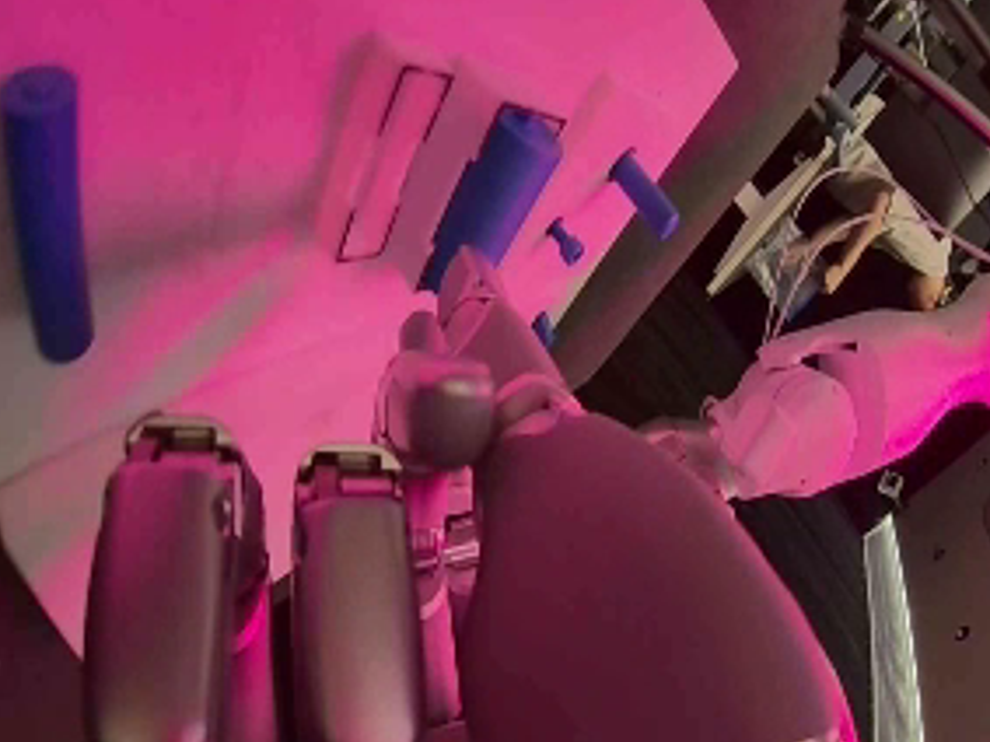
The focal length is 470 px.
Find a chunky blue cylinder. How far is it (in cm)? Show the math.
Location: (519, 155)
Endpoints: (455, 187), (519, 224)
Size in pixels = sqrt((519 - 455)^2 + (224 - 187)^2) = 74 px
Physical size: about 2.2 cm
Depth = focal length * physical size / size in pixels = 470 * 2.2 / 74 = 14.0 cm
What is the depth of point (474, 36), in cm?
11.7
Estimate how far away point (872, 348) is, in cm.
32.1
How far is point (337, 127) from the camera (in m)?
0.11
